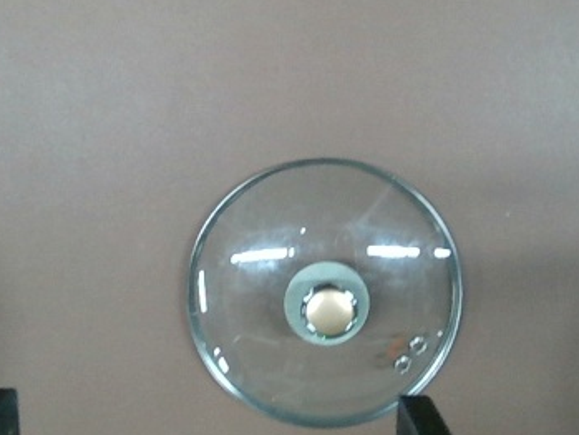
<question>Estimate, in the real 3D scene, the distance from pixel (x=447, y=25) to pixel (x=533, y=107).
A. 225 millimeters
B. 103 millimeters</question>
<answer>B. 103 millimeters</answer>
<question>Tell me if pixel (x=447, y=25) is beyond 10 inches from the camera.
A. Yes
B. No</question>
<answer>A. Yes</answer>
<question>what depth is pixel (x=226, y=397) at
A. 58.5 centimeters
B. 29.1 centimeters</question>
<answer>A. 58.5 centimeters</answer>
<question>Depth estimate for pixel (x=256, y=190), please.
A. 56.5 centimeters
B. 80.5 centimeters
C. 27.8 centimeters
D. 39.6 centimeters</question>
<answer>A. 56.5 centimeters</answer>
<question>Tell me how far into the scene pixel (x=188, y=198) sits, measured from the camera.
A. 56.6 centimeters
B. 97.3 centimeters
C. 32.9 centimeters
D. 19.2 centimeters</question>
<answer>A. 56.6 centimeters</answer>
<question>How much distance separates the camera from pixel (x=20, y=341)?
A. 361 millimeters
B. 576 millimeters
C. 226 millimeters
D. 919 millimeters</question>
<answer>B. 576 millimeters</answer>
